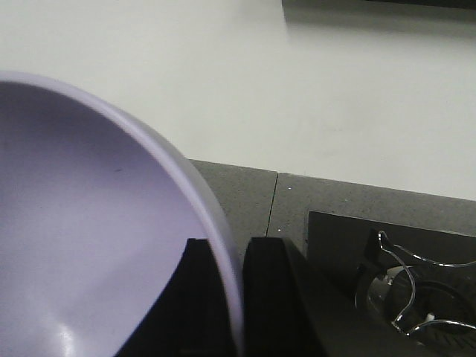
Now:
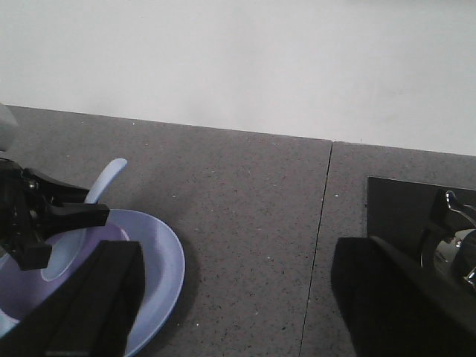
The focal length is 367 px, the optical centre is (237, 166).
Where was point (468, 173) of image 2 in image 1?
[401, 208]
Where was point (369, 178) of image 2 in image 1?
[310, 212]
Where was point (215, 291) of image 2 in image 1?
hidden
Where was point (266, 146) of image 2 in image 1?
[213, 176]
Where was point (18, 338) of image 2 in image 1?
on the gripper
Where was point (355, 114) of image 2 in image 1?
[299, 148]
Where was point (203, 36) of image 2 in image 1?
[151, 65]
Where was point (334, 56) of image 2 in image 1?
[279, 93]
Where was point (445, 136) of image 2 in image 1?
[380, 172]
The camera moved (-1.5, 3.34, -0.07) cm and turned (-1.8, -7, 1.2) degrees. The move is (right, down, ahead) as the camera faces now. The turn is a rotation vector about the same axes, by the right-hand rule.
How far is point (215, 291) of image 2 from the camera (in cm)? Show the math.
In image 1: hidden, so can't triangulate
Estimated depth: about 41.7 cm
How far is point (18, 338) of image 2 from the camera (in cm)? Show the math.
In image 1: it moves with the camera, so can't triangulate
Estimated depth: about 6.5 cm
